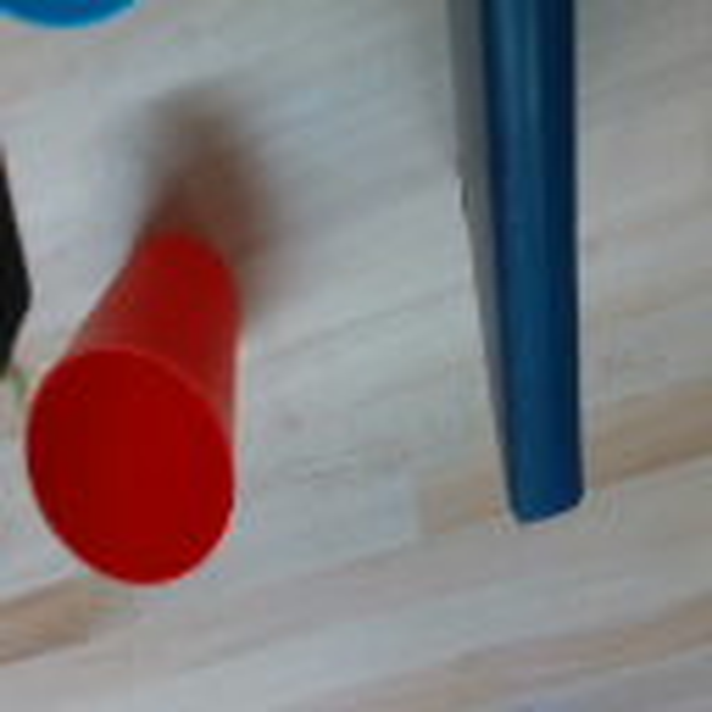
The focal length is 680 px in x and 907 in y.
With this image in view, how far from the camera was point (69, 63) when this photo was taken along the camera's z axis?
0.866 ft

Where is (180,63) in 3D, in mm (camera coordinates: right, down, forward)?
(-67, -83, 265)

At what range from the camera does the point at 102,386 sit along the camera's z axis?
288 mm

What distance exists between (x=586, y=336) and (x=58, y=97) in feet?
0.769

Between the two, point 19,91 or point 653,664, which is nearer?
point 19,91

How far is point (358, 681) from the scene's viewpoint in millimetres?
399

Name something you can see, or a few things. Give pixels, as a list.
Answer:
- book [525, 253]

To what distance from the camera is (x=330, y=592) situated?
373 millimetres

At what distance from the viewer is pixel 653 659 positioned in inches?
15.55

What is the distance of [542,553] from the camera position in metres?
0.364

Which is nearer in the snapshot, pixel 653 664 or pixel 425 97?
pixel 425 97

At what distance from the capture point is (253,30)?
260 mm

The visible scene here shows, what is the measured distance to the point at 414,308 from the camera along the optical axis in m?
0.306

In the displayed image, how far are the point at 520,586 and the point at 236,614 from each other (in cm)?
15.5

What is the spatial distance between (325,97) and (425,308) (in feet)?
0.271

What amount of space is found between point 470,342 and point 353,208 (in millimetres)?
72

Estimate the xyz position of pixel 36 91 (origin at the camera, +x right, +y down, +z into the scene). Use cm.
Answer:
(-12.4, -7.6, 26.8)
